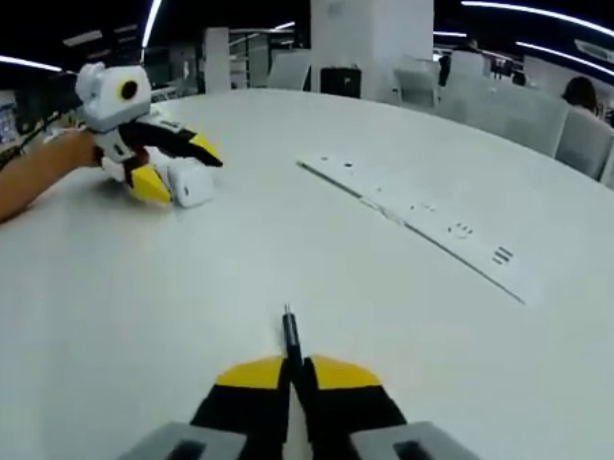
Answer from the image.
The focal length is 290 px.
Q: How far is the surface at column 226, row 339 from the surface at column 165, row 7?
A: 239.6 inches
Q: How far is the surface at column 132, row 68 from the surface at column 356, row 257?
A: 12.1 inches
Q: How far is the surface at column 302, row 140 from the surface at column 238, row 130?
A: 6.7 inches
Q: Which of the surface at column 165, row 7 or the surface at column 132, row 68 is the shorter distance from the camera?
A: the surface at column 132, row 68
Q: Need depth of the surface at column 226, row 339 from the camera.
A: 5.3 inches
Q: So how much further back is the surface at column 356, row 257 than the surface at column 186, row 386, then?
A: 3.3 inches
Q: Could you check if the surface at column 302, row 140 is closer to the camera than 26 inches? Return a boolean.
A: true
